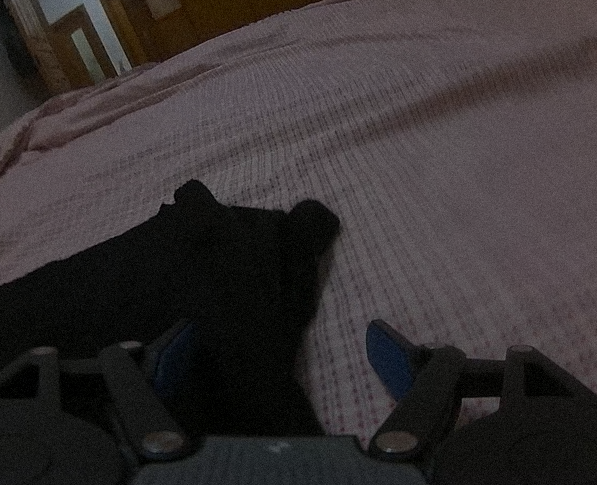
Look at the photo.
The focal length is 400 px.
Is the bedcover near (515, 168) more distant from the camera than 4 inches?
yes
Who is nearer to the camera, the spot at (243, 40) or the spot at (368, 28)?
the spot at (368, 28)
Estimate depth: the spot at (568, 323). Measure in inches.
5.4 inches
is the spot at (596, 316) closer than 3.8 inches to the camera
no
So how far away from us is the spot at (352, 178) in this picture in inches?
10.8 inches
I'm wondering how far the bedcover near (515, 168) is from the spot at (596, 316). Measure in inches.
4.8 inches
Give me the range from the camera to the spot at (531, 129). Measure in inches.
9.8 inches
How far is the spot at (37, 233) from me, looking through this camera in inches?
16.8 inches
